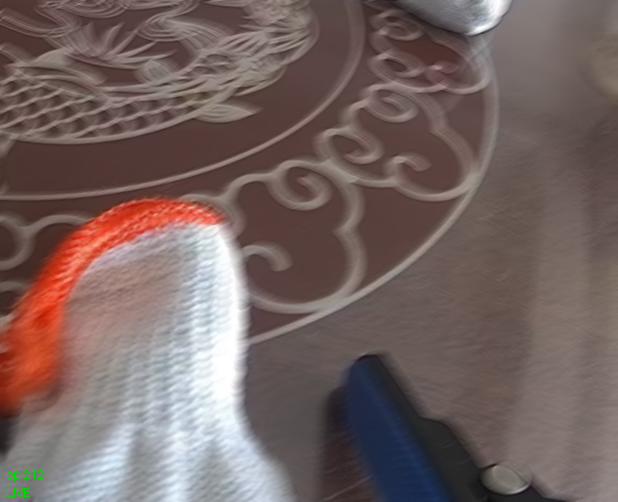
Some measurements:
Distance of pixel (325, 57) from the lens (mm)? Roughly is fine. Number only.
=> 196
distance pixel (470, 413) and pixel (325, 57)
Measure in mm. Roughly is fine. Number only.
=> 130
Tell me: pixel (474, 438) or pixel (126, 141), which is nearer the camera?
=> pixel (474, 438)
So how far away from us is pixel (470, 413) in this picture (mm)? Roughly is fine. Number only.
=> 131
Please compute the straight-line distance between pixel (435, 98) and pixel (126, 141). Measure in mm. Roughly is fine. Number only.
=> 109
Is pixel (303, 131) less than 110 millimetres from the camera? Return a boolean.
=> false
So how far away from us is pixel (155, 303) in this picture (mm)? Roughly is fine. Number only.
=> 93
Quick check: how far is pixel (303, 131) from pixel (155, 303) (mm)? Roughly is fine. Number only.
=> 94
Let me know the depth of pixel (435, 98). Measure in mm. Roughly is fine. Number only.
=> 195
